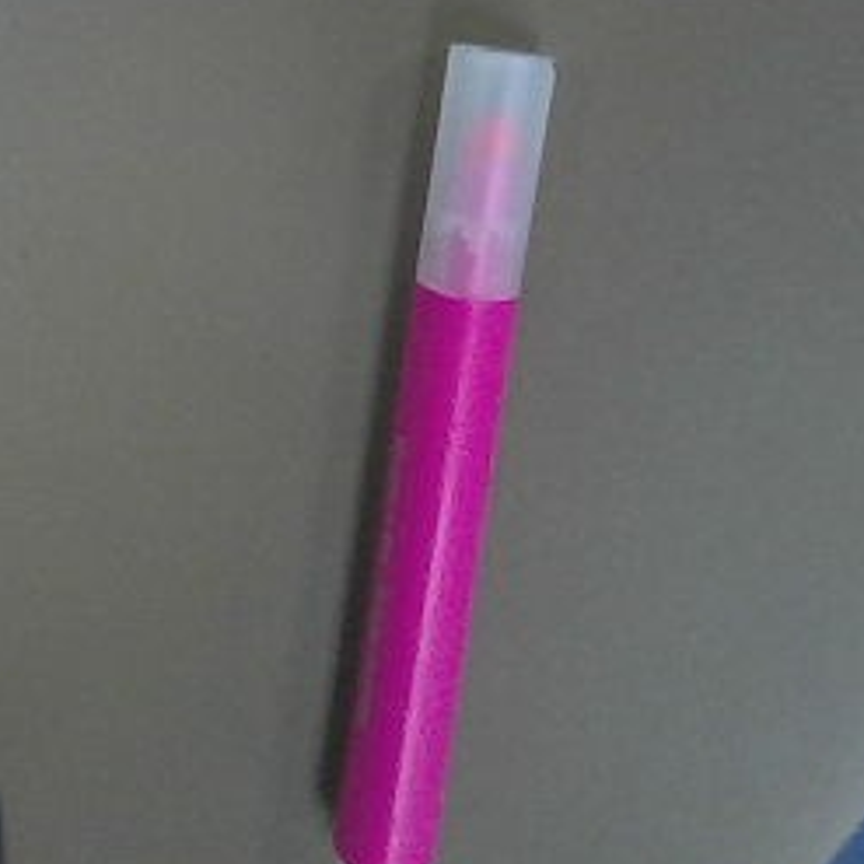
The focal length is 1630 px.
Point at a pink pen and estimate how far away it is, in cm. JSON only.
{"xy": [494, 99], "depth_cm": 23.1}
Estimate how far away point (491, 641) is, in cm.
25.2
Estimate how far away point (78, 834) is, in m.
0.26
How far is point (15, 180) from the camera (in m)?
0.24
